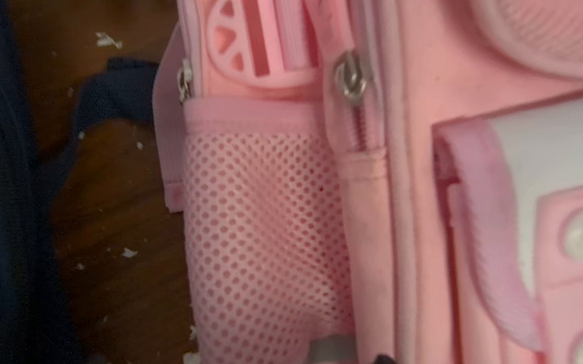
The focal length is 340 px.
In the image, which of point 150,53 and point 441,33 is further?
point 150,53

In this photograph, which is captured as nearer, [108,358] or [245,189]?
[245,189]

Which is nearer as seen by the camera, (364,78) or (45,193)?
(364,78)

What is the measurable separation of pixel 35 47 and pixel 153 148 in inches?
3.54

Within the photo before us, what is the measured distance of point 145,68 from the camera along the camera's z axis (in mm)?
170

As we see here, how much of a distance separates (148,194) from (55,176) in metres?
0.049

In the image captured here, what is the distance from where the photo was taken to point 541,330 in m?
0.106

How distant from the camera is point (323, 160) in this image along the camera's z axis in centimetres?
11.2

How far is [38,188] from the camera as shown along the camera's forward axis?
0.155 metres

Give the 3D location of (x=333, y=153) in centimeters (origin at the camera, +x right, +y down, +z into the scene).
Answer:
(1.2, -0.9, 10.9)

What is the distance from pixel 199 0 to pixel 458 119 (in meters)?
0.081

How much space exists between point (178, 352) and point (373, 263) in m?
0.111

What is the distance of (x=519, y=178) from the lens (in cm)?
9.9

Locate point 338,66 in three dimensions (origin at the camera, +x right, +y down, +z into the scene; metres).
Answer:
(0.013, -0.031, 0.098)

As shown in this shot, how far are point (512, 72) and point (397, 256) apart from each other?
0.187ft

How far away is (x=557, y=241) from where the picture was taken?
0.102 metres

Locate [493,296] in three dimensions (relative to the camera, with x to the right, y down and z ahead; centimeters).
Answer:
(5.1, 2.7, 10.2)

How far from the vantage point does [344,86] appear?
98mm

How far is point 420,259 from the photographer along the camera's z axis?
3.99 inches

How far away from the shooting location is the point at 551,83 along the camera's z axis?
10.5 cm

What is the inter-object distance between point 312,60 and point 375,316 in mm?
74
